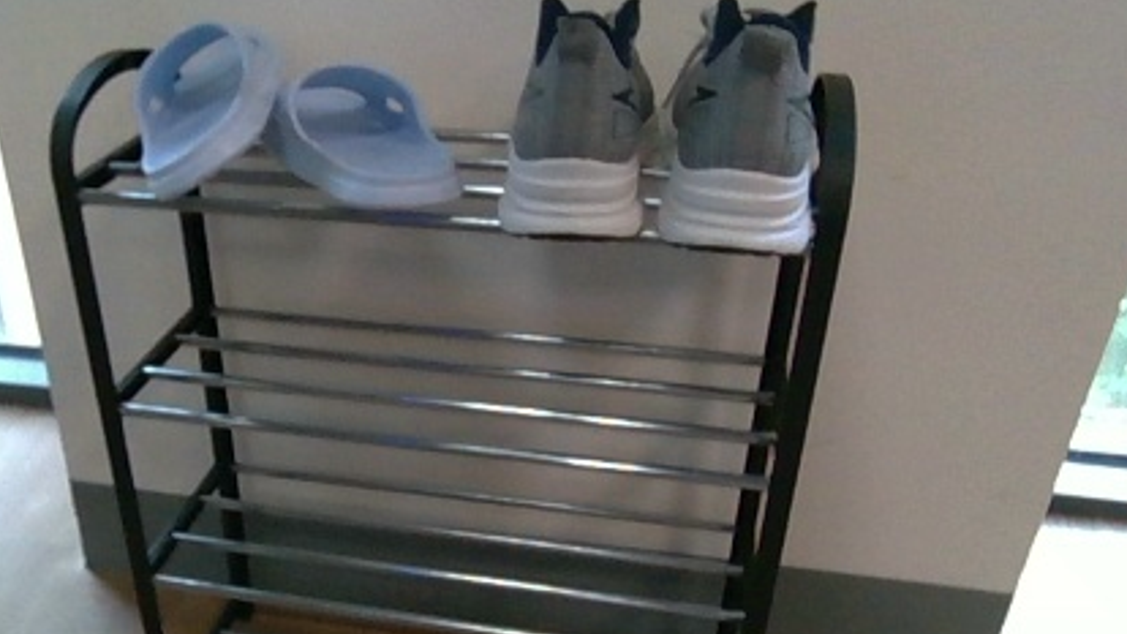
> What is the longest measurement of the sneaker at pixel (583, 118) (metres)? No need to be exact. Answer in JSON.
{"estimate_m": 0.12}
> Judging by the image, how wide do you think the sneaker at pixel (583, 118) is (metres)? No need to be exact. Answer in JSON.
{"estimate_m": 0.07}
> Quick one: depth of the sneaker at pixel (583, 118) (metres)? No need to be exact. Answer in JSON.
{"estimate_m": 0.60}
